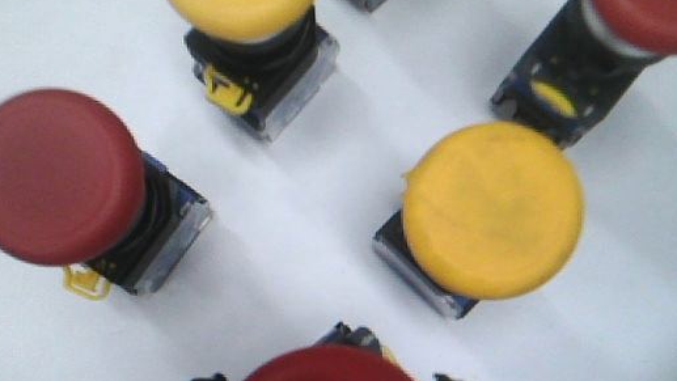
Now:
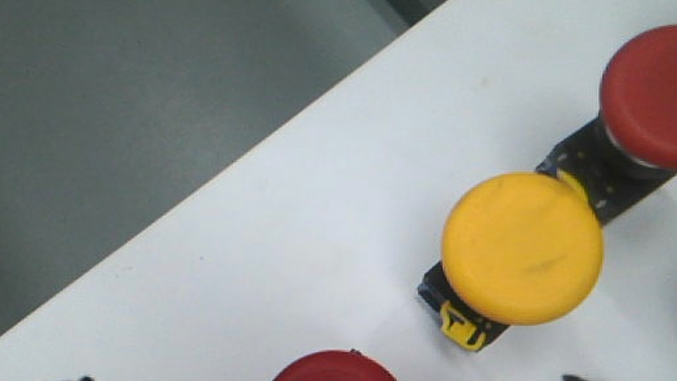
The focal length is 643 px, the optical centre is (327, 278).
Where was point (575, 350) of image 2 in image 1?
[372, 128]
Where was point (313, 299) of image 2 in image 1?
hidden
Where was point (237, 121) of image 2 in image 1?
hidden
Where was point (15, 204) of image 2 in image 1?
out of view
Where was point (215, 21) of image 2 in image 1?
out of view
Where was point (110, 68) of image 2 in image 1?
out of view
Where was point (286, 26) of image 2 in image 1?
out of view
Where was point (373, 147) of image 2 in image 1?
out of view
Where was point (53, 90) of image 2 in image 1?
out of view
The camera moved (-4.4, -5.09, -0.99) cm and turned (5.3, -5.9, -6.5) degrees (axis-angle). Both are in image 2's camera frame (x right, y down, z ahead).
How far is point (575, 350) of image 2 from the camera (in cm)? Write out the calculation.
In image 1: (372, 128)
Lens distortion: small
Corrected for the turn = (372, 128) rotated by (-5.3, 5.9, 6.5) degrees = (451, 198)
Parallax in y = 198 − 350 = -152 px
Pixels from centre = 198 − 278 = -80 px
Depth = (focal length × move down − pixels from centre × move ahead) ÷ parallax = (643 × (-5.09) − (-80) × (-0.99)) ÷ (-152) = (-3272.87 − 79.2) ÷ (-152) = -3352.07 ÷ (-152) = 22.1 cm
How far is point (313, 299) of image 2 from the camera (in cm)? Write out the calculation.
In image 1: hidden, so can't triangulate
Depth ≈ 23.4 cm
